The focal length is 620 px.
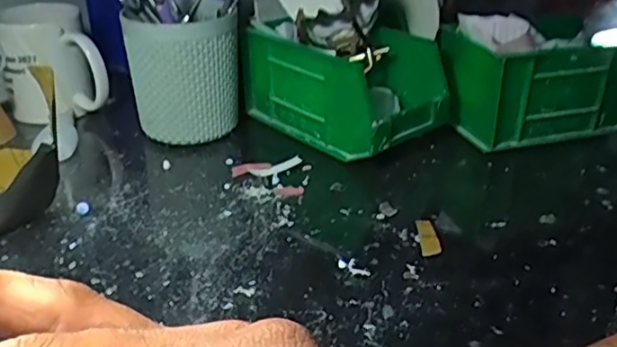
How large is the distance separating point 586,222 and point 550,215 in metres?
0.02

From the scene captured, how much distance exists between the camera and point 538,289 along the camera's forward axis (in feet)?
1.20

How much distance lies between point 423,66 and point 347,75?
0.288 ft

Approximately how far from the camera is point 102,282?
1.251ft

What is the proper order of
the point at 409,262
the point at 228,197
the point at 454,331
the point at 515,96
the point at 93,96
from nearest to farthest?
the point at 454,331 → the point at 409,262 → the point at 228,197 → the point at 515,96 → the point at 93,96

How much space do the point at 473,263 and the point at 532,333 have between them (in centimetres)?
6.6

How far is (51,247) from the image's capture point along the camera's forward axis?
41.2cm

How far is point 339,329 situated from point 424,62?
271 mm

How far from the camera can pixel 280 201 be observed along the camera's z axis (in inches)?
17.97

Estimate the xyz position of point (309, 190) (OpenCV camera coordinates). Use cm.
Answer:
(0.1, 1.3, 47.1)

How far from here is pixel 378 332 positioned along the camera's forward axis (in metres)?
0.34

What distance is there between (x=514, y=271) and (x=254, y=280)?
0.16 m

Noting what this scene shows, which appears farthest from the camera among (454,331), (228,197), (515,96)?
(515,96)

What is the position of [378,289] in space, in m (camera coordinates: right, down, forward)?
(0.042, 0.069, 0.370)

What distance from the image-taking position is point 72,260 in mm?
398

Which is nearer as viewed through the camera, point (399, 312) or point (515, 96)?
point (399, 312)

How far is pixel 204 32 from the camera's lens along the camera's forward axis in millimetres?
494

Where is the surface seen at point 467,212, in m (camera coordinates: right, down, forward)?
(0.119, 0.029, 0.463)

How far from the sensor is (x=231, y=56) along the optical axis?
53.2 cm

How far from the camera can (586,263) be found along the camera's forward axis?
391mm

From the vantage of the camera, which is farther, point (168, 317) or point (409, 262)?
point (409, 262)

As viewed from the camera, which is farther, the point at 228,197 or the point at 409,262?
the point at 228,197

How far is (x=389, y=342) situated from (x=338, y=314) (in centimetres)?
3.5
